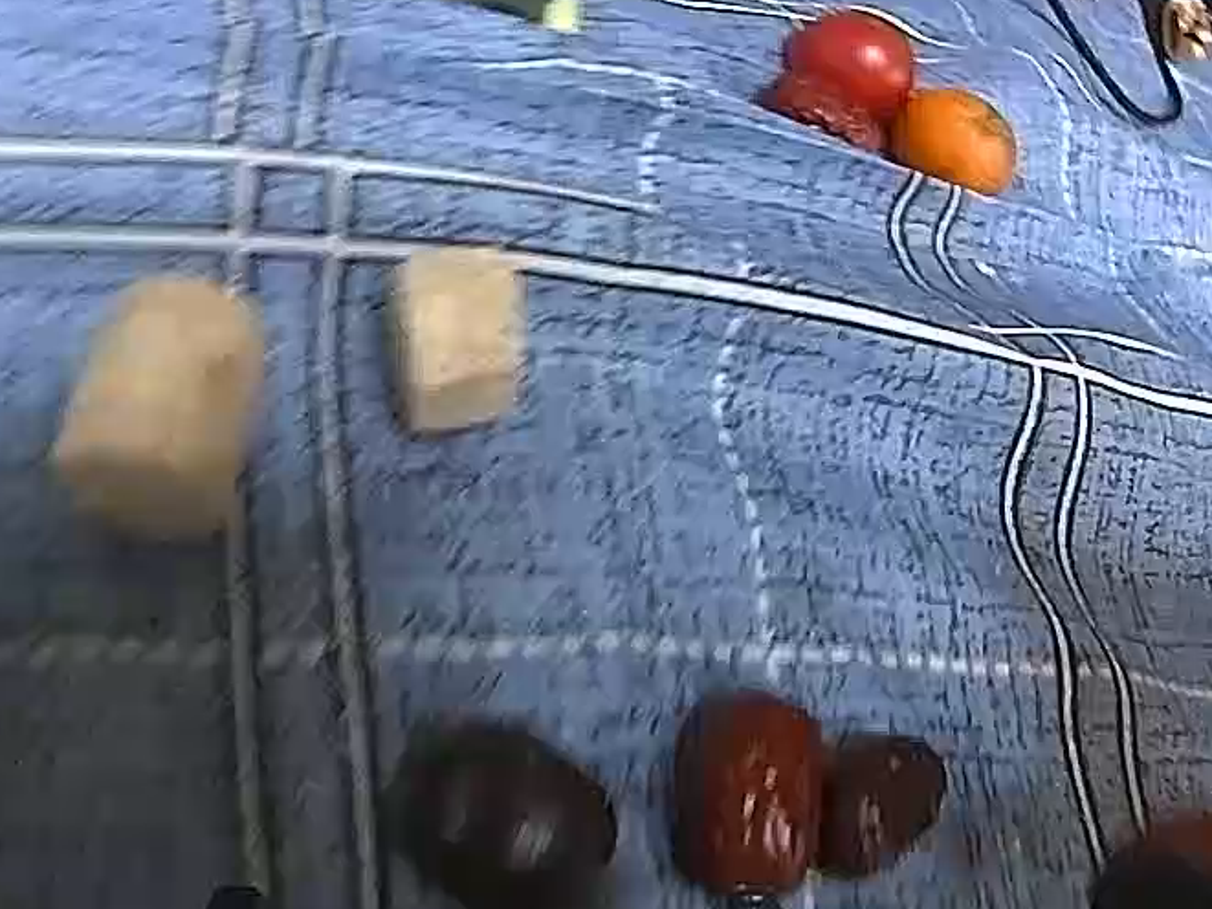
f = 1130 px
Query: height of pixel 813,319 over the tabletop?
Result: 0.7in.
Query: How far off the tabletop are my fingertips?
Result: 0.7in.
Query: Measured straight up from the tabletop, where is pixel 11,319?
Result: 0.0in.
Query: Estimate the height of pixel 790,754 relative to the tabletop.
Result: 0.6in.
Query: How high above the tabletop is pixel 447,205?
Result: 0.7in.
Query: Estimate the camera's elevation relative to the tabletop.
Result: 5.7in.
